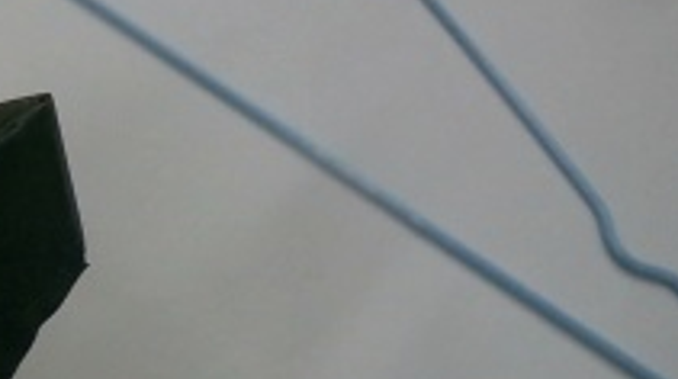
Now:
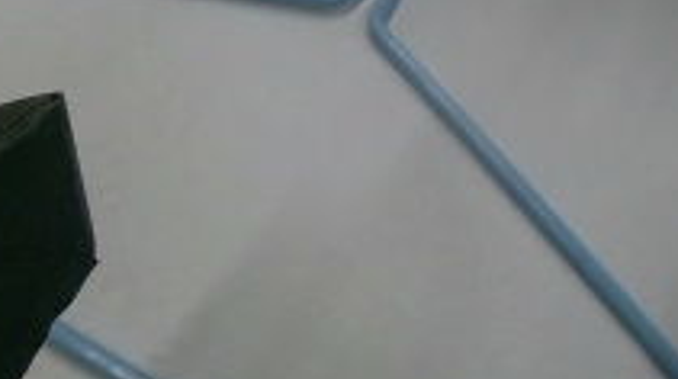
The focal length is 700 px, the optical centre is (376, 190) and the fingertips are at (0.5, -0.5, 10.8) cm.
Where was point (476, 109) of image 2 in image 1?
[476, 37]
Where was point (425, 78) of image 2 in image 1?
[448, 18]
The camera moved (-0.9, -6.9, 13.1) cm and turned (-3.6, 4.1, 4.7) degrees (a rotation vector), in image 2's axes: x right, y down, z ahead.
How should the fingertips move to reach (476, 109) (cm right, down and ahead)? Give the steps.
Same point in image 1: (476, 37)
Lens distortion: small
Without the rotation = (476, 37) rotated by (3.6, -4.1, -4.7) degrees = (412, -14)
Shift in y = -14 - 109 = -123 px
Pixels from centre = -14 - 190 = -204 px
Depth = (focal length * move down - pixels from centre * move ahead) / shift = (700 * (-6.9) - (-204) * 13.1) / (-123) = (-4830 - (-2672.4)) / (-123) = -2157.6 / (-123) = 17.5 cm
Right of the camera = (x - centre x) * depth / focal length = (476 - 376) * 17.5 / 700 = 2.5 cm
Down from the camera = (y - centre y) * depth / focal length = (109 - 190) * 17.5 / 700 = -2.0 cm
Offset = (right, down, depth) - fingertips = (2.5, -2.0, 17.5) - (0.5, -0.5, 10.8) = (2.0, -1.5, 6.7) cm
Between the fingers? no
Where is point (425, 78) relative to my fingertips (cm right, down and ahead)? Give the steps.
Same point in image 1: (448, 18)
Lens distortion: small
Without the rotation = (448, 18) rotated by (3.6, -4.1, -4.7) degrees = (382, -32)
Shift in y = -32 - 78 = -110 px
Pixels from centre = -32 - 190 = -222 px
Depth = (focal length * move down - pixels from centre * move ahead) / shift = (700 * (-6.9) - (-222) * 13.1) / (-110) = (-4830 - (-2908.2)) / (-110) = -1921.8 / (-110) = 17.5 cm
Right of the camera = (x - centre x) * depth / focal length = (425 - 376) * 17.5 / 700 = 1.2 cm
Down from the camera = (y - centre y) * depth / focal length = (78 - 190) * 17.5 / 700 = -2.8 cm
Offset = (right, down, depth) - fingertips = (1.2, -2.8, 17.5) - (0.5, -0.5, 10.8) = (0.7, -2.3, 6.7) cm
Between the fingers? no
